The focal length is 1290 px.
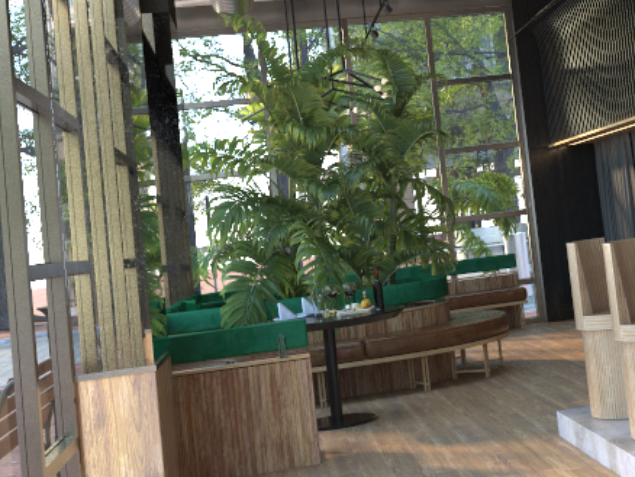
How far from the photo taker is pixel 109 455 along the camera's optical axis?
680cm

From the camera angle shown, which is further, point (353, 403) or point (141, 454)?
point (353, 403)

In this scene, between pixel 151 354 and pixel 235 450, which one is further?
pixel 235 450

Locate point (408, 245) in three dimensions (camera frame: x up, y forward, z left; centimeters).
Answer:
(-7, 1214, -84)

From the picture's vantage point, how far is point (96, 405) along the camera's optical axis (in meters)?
6.80

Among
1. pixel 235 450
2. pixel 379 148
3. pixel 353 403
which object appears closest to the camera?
pixel 235 450

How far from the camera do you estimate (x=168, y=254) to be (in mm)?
10796

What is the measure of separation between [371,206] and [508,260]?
413cm

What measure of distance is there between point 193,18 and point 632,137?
205 inches

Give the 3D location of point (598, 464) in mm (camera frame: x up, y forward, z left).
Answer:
(-1158, 6581, -1424)

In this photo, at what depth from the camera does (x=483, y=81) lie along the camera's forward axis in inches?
597

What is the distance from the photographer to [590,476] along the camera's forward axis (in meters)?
6.33

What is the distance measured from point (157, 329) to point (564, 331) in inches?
291

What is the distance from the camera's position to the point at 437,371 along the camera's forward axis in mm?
10914

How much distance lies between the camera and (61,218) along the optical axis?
268 inches

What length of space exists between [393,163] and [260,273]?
143 cm

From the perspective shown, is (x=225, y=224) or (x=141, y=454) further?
(x=225, y=224)

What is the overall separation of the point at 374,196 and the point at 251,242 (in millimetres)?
1104

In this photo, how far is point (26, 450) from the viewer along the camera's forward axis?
5763 millimetres

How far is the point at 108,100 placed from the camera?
22.3 ft

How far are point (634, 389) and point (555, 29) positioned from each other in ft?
27.7

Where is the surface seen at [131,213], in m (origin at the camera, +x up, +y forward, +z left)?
(0.14, 6.81, 0.92)

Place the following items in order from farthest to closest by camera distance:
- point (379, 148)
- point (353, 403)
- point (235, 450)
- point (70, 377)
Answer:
point (379, 148), point (353, 403), point (235, 450), point (70, 377)
